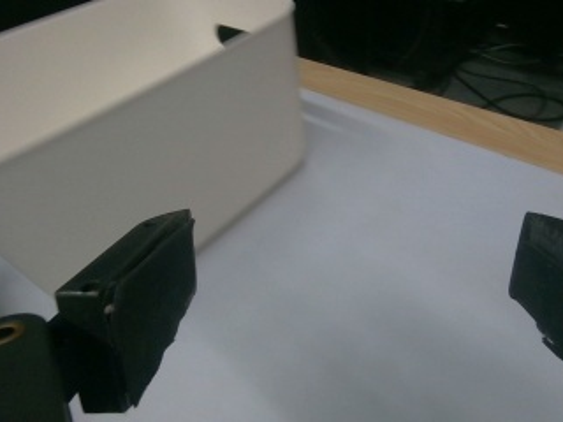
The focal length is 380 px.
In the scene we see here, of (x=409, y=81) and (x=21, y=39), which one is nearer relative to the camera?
(x=21, y=39)

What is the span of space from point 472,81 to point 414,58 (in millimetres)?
325

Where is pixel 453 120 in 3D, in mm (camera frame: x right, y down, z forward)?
(200, -106, 428)

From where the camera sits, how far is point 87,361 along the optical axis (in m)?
0.07

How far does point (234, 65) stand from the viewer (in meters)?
0.25

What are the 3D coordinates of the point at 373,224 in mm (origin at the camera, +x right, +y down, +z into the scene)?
(77, 11, 313)

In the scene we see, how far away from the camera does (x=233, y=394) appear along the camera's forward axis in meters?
0.24

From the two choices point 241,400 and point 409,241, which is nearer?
point 241,400

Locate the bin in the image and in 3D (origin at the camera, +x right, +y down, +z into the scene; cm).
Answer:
(118,132), at (-8.9, -4.3, 21.8)

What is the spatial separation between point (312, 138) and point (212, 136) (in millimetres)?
166

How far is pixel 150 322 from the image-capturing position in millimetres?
74

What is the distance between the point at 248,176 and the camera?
0.32 m

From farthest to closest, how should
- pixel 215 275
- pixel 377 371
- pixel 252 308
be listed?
pixel 215 275, pixel 252 308, pixel 377 371

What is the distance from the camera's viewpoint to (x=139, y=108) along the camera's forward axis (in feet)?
0.72

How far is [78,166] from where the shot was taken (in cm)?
21.2

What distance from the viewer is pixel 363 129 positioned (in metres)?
0.41

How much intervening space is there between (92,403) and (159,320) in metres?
0.02

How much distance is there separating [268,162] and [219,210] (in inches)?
2.32
